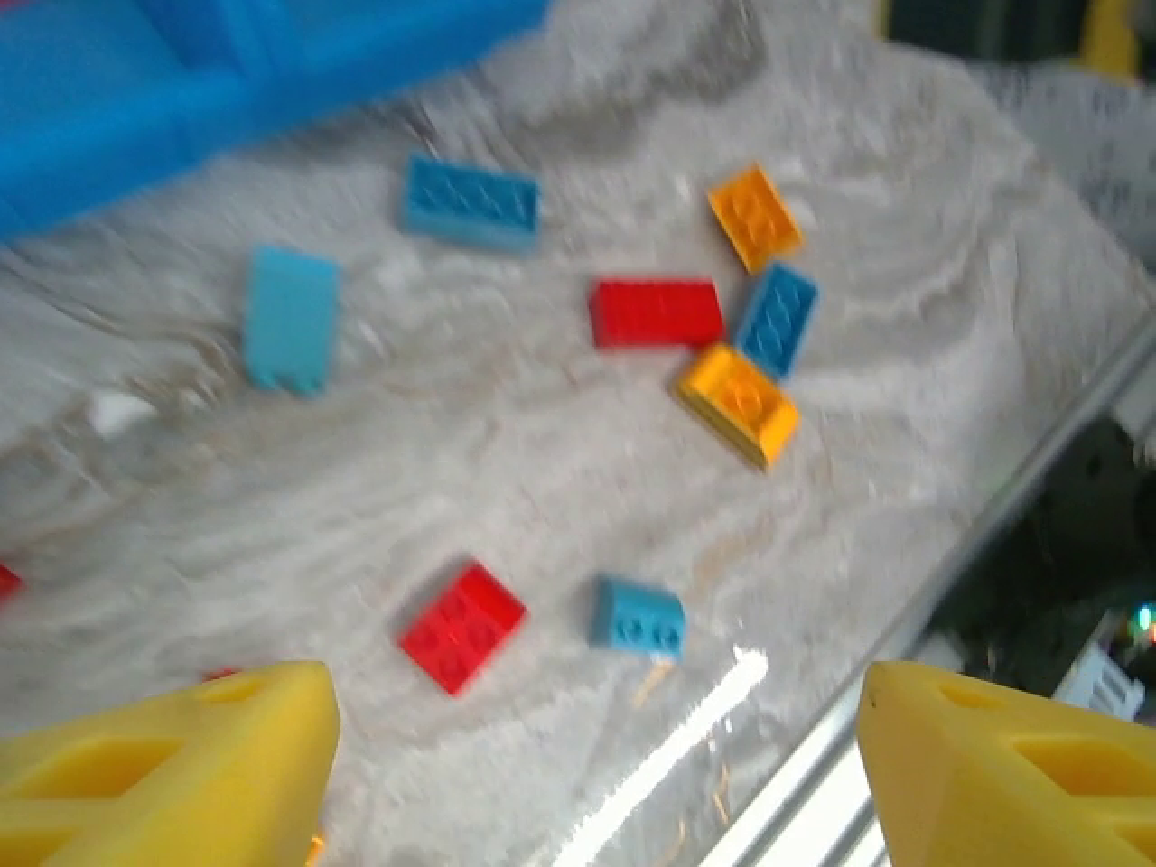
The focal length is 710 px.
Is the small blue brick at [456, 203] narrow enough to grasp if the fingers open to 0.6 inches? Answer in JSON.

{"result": false}

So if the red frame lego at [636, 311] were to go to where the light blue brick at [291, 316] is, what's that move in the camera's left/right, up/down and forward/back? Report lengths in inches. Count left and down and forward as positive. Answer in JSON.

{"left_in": 5.6, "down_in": 0.5, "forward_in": -2.6}

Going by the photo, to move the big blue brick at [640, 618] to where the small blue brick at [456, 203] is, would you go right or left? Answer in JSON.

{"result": "left"}

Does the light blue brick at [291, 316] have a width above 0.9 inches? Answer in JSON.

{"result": true}

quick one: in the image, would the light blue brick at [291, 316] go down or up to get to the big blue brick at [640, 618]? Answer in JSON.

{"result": "down"}

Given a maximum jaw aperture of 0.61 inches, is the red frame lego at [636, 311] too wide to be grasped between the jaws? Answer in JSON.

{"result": true}

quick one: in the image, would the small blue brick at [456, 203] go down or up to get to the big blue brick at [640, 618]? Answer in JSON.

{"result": "down"}

